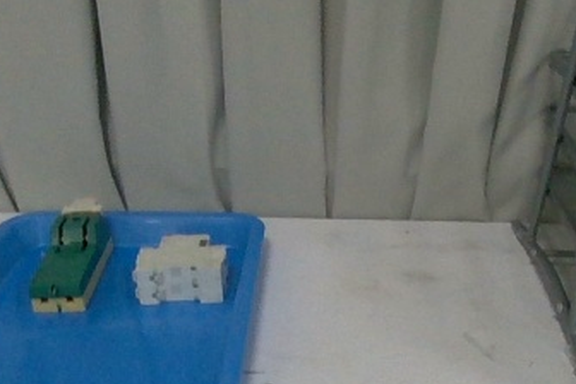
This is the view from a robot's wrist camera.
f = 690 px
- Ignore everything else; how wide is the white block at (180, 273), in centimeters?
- 8cm
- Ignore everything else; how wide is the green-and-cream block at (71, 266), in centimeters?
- 5cm
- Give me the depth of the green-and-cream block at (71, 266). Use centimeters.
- 61cm
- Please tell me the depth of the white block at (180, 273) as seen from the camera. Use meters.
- 0.60m
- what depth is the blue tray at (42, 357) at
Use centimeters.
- 55cm
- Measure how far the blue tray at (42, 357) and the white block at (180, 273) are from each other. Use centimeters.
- 13cm
